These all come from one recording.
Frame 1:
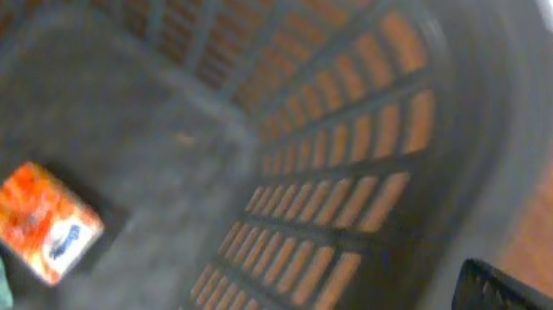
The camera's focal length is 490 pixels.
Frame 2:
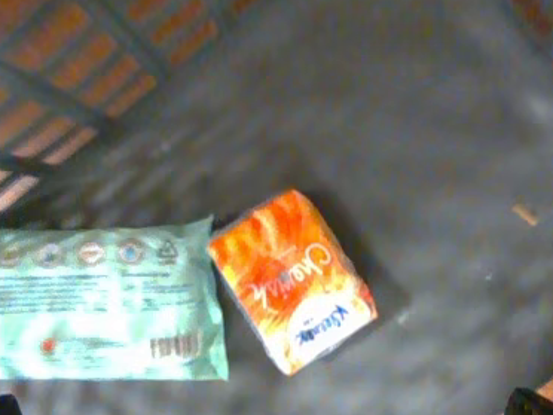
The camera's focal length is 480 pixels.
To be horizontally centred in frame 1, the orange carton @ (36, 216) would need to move right.
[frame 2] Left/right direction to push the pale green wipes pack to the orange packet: right.
